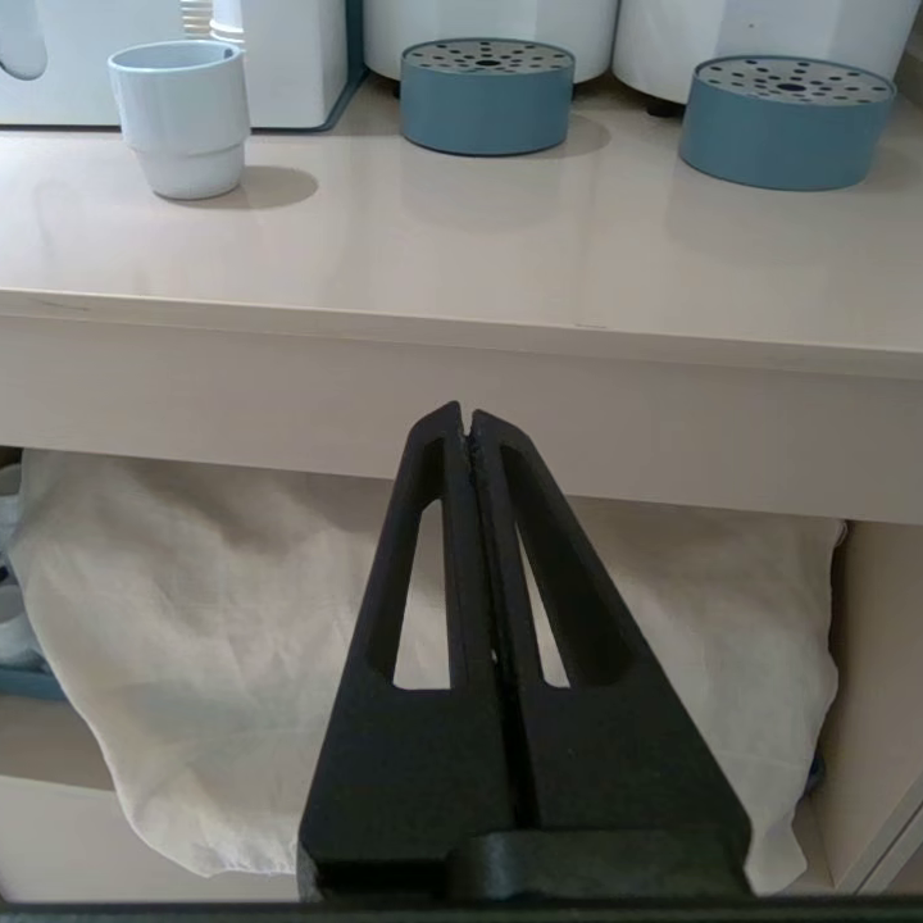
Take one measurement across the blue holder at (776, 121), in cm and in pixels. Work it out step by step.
True size: about 11.4 cm
Edge pixels: (687, 106), (877, 138)
Size in the image = sqrt((877 - 687)^2 + (138 - 106)^2) = 193 px
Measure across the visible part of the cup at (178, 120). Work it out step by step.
True size: about 7.3 cm
Edge pixels: (121, 125), (248, 115)
Size in the image = sqrt((248 - 121)^2 + (125 - 115)^2) = 127 px
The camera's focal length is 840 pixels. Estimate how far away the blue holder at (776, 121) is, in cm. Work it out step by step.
Distance = focal length * true size / size in the image = 840 * 11.4 / 193 = 49.6 cm
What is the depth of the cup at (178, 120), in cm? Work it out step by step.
Distance = focal length * true size / size in the image = 840 * 7.3 / 127 = 48.3 cm
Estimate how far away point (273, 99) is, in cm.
59.8
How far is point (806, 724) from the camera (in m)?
0.682
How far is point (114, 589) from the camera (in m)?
0.745
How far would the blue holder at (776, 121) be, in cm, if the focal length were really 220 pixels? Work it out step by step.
Distance = focal length * true size / size in the image = 220 * 11.4 / 193 = 13.0 cm
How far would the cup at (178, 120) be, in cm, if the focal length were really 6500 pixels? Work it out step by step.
Distance = focal length * true size / size in the image = 6500 * 7.3 / 127 = 373.6 cm
